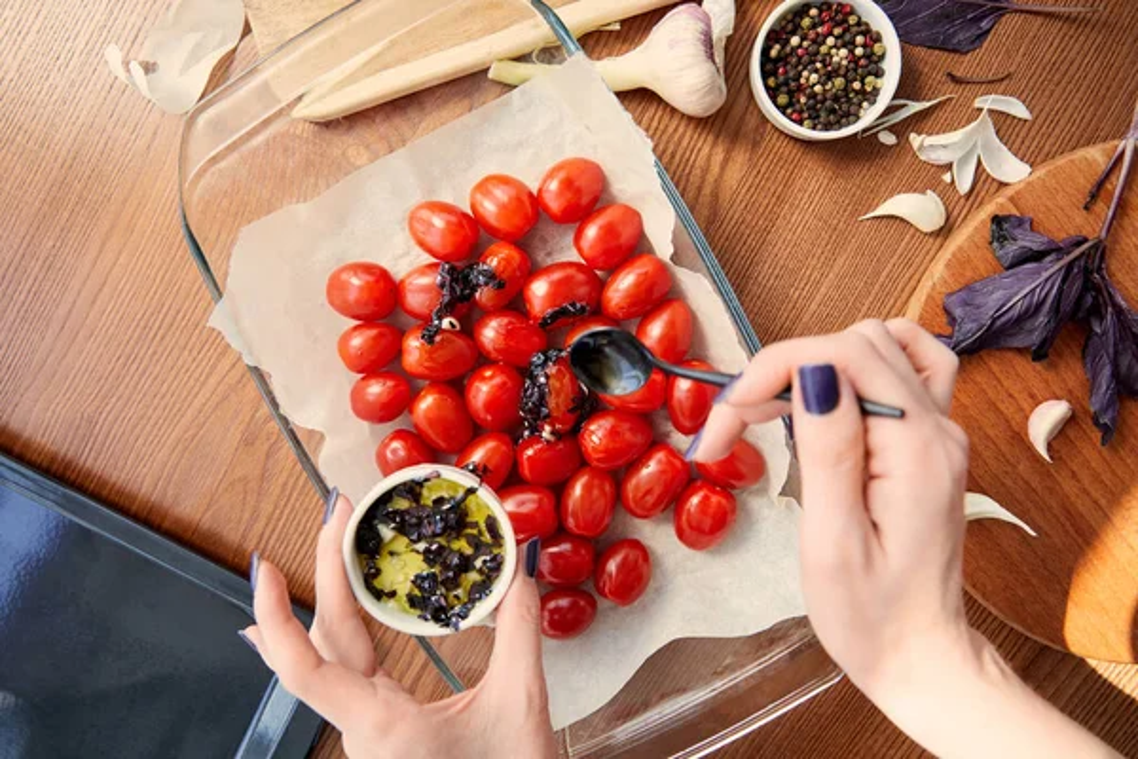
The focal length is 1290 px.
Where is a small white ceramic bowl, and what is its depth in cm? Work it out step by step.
Position in the image: (397, 613)
Edge pixels: (357, 598), (503, 509)
Size in pixels = √((503 − 357)² + (598 − 509)²) = 171 px
Actual size ≈ 6.8 cm
Depth = focal length × actual size / size in pixels = 1290 × 6.8 / 171 = 51.3 cm
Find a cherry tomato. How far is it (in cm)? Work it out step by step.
Position in the image: (560, 293)
Edge pixels: (526, 304), (600, 277)
Size in pixels = √((600 − 526)² + (304 − 277)²) = 79 px
Actual size ≈ 3.6 cm
Depth = focal length × actual size / size in pixels = 1290 × 3.6 / 79 = 58.8 cm
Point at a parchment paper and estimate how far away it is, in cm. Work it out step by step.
Position in the image: (376, 230)
Edge pixels: (359, 173), (746, 634)
Size in pixels = √((746 − 359)² + (634 − 173)²) = 602 px
Actual size ≈ 27.8 cm
Depth = focal length × actual size / size in pixels = 1290 × 27.8 / 602 = 59.6 cm
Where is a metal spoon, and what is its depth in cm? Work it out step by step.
Position in the image: (634, 369)
Edge pixels: (569, 353), (903, 414)
Size in pixels = √((903 − 569)² + (414 − 353)²) = 340 px
Actual size ≈ 14.2 cm
Depth = focal length × actual size / size in pixels = 1290 × 14.2 / 340 = 53.9 cm
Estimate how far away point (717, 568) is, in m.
0.600
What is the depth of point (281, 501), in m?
0.633
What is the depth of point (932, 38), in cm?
62.3
